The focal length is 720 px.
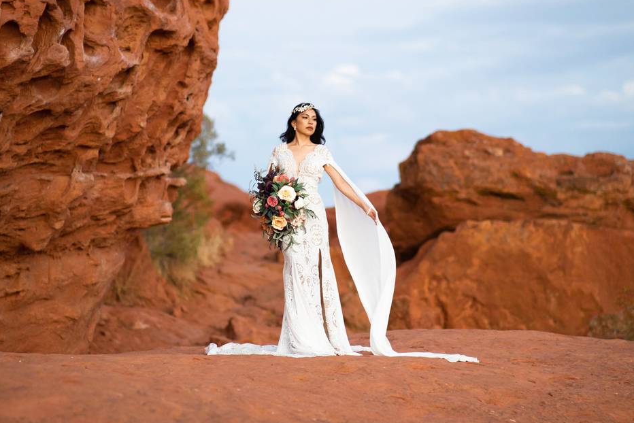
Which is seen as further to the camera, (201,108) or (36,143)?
(201,108)

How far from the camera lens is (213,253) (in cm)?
1837

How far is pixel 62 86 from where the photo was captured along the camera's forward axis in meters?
6.81

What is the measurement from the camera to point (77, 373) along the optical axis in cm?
490

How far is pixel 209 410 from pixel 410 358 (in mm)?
2813

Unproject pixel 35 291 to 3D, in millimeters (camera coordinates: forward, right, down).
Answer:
(8537, -3356, 951)

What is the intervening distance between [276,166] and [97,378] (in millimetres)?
3586

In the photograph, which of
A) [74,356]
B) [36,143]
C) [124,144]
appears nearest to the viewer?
[74,356]

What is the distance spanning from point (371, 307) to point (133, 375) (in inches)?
135

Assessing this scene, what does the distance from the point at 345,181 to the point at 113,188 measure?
2974 millimetres

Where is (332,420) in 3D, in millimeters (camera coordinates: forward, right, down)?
(4790, 102, 1394)

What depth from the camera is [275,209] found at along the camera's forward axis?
24.6 feet

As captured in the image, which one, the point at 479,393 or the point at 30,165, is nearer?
the point at 479,393

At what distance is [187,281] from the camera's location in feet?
53.3

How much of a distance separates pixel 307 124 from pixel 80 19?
2535mm

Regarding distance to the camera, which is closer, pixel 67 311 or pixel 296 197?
pixel 296 197

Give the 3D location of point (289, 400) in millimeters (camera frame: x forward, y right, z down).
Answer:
(5050, -194, 1327)

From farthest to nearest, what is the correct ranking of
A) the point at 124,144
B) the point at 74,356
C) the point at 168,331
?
1. the point at 168,331
2. the point at 124,144
3. the point at 74,356

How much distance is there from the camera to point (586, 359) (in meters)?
7.75

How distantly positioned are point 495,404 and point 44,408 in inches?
136

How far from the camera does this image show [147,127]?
9223 millimetres

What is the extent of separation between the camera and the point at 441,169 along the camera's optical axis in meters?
14.1

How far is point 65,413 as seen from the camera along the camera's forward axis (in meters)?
4.14
